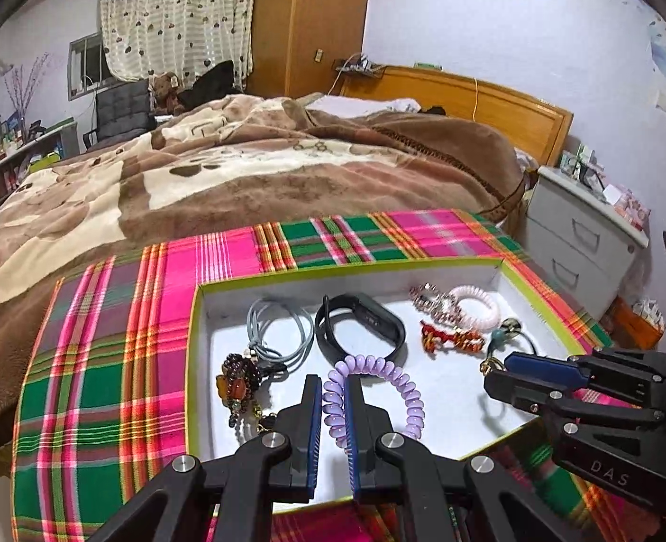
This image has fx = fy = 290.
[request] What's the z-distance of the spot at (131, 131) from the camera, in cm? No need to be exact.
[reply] The spot at (131, 131) sits about 155 cm away.
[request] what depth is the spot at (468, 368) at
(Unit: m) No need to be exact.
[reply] Somewhere near 0.19 m.
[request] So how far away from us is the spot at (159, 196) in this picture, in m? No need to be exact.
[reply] Approximately 0.52 m.
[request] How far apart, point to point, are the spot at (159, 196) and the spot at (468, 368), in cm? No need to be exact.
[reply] approx 61 cm
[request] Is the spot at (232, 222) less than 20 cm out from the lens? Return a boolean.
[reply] False
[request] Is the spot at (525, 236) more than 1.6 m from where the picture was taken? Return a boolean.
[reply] False
